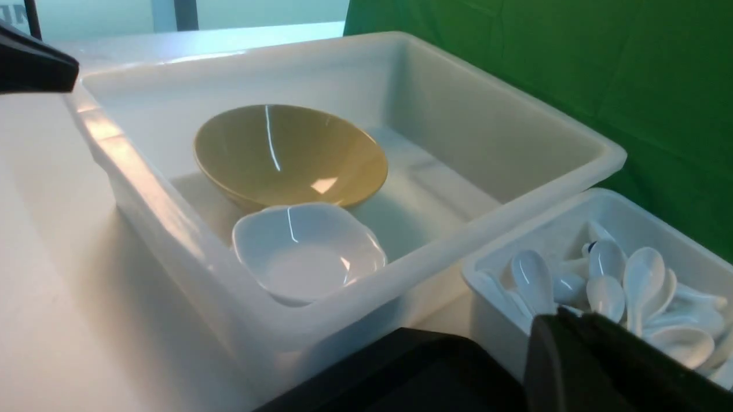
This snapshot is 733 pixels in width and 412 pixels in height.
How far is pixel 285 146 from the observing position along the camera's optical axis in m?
0.71

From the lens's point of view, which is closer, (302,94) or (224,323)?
(224,323)

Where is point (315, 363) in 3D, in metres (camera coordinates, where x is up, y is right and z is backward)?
(-0.132, -0.042, -0.438)

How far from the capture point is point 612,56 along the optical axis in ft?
2.09

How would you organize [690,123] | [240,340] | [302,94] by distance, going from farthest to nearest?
[302,94], [690,123], [240,340]

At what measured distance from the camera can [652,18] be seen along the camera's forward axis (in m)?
0.59

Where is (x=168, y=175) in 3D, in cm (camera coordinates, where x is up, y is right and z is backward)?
(3.9, -25.2, -67.7)

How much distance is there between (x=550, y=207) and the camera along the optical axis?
536mm

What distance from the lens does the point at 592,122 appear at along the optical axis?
0.68 m

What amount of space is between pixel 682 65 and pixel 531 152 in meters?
0.20

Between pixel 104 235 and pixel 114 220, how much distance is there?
2.9 centimetres

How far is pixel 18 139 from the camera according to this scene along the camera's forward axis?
721 millimetres

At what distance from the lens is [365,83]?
2.756 feet

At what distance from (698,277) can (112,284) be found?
2.049 ft

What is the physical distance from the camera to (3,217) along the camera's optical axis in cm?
59.1

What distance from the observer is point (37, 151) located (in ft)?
2.32

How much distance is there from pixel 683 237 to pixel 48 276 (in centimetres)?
68.0

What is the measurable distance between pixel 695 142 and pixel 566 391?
613 millimetres

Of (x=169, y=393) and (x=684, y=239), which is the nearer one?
(x=169, y=393)

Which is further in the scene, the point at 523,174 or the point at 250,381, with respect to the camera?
the point at 523,174

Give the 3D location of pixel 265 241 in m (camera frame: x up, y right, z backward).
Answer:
(-0.034, -0.096, -0.503)

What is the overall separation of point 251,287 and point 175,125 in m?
0.36

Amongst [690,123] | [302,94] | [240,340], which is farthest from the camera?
[302,94]
